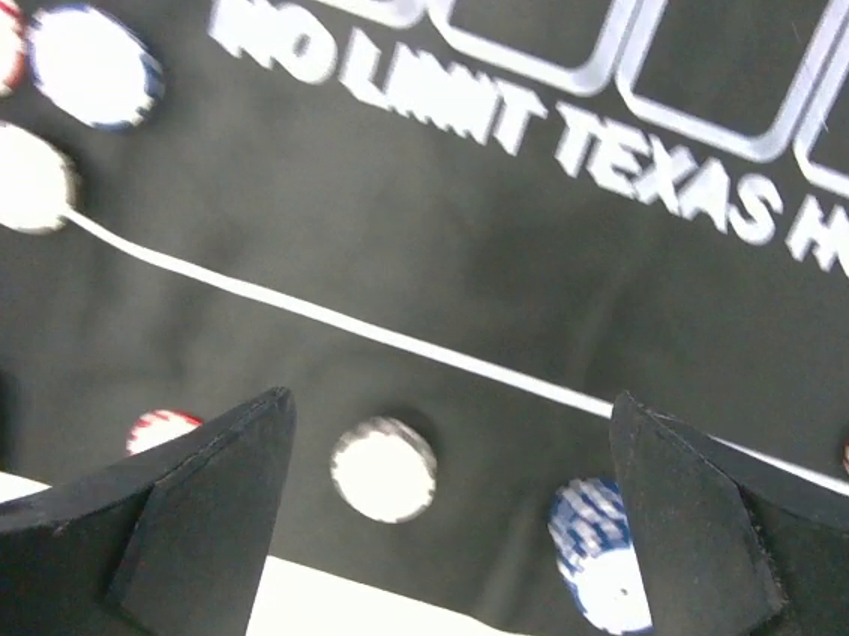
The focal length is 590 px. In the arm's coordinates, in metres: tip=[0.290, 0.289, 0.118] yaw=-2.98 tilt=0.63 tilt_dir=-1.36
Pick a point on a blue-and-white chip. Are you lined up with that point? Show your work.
Blue-and-white chip: pixel (93, 68)
Going straight down, the gripper lands at: (465, 311)
Gap right in the picture ≈ -0.145 m
Gap up in the picture ≈ 0.098 m
Picture right, in the arm's axes = (cos(yaw), sin(yaw)) = (cos(-2.98), sin(-2.98)) = (-0.987, -0.161)
Picture up, in the arm's axes = (-sin(yaw), cos(yaw)) = (0.161, -0.987)
Move = gap right × picture right + gap up × picture up = -0.145 × (-0.987, -0.161) + 0.098 × (0.161, -0.987) = (0.159, -0.073) m
Goal = tip + move = (0.290, 0.289) + (0.159, -0.073) = (0.449, 0.216) m
Distance to move = √(0.159² + (-0.073)²) = 0.175 m
Lined up (within 0.02 m)? 0.175 ≥ 0.02, so no
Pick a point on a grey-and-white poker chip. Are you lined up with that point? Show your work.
Grey-and-white poker chip: pixel (383, 462)
Going straight down, the gripper lands at: (465, 311)
Gap right in the picture ≈ -0.033 m
Gap up in the picture ≈ -0.062 m
Picture right, in the arm's axes = (cos(yaw), sin(yaw)) = (cos(-2.98), sin(-2.98)) = (-0.987, -0.161)
Picture up, in the arm's axes = (-sin(yaw), cos(yaw)) = (0.161, -0.987)
Move = gap right × picture right + gap up × picture up = -0.033 × (-0.987, -0.161) + (-0.062) × (0.161, -0.987) = (0.023, 0.067) m
Goal = tip + move = (0.290, 0.289) + (0.023, 0.067) = (0.313, 0.356) m
Distance to move = √(0.023² + 0.067²) = 0.071 m
Lined up (within 0.02 m)? 0.071 ≥ 0.02, so no
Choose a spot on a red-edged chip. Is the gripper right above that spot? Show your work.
Red-edged chip: pixel (156, 428)
Going straight down, the gripper lands at: (465, 311)
Gap right in the picture ≈ -0.144 m
Gap up in the picture ≈ -0.057 m
Picture right, in the arm's axes = (cos(yaw), sin(yaw)) = (cos(-2.98), sin(-2.98)) = (-0.987, -0.161)
Picture up, in the arm's axes = (-sin(yaw), cos(yaw)) = (0.161, -0.987)
Move = gap right × picture right + gap up × picture up = -0.144 × (-0.987, -0.161) + (-0.057) × (0.161, -0.987) = (0.133, 0.079) m
Goal = tip + move = (0.290, 0.289) + (0.133, 0.079) = (0.423, 0.368) m
Distance to move = √(0.133² + 0.079²) = 0.155 m
Lined up (within 0.02 m)? 0.155 ≥ 0.02, so no
